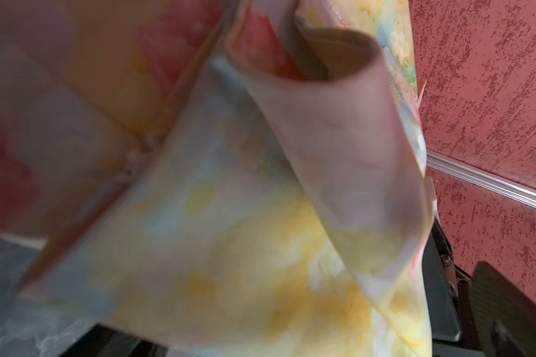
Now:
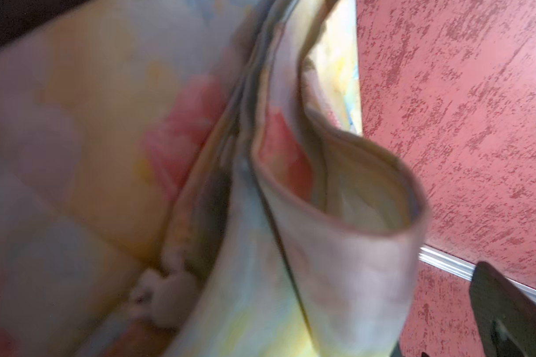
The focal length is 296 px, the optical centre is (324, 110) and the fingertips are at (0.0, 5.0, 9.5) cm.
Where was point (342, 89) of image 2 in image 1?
[375, 8]
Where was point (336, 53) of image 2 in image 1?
out of view
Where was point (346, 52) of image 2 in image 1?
out of view
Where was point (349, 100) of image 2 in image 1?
[387, 21]
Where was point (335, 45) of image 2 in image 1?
out of view
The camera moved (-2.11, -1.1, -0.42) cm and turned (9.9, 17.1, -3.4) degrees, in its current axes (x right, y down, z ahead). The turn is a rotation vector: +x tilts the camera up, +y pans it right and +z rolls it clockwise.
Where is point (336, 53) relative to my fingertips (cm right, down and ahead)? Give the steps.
Match in image 1: out of view, so can't triangulate
Estimated depth ≈ 16.1 cm
Right of the camera ≈ 0.7 cm
Down from the camera ≈ -2.9 cm
From the fingertips = (right, down, depth) − fingertips = (0.7, -2.9, 16.1) − (0.0, 5.0, 9.5) = (0.7, -7.9, 6.6) cm
If I closed now, would that point be between the fingertips? no
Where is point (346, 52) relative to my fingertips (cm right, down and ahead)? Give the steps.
Match in image 1: out of view, so can't triangulate
Estimated depth ≈ 17.4 cm
Right of the camera ≈ 1.3 cm
Down from the camera ≈ -3.2 cm
From the fingertips = (right, down, depth) − fingertips = (1.3, -3.2, 17.4) − (0.0, 5.0, 9.5) = (1.3, -8.2, 7.9) cm
If I closed now, would that point be between the fingertips? no
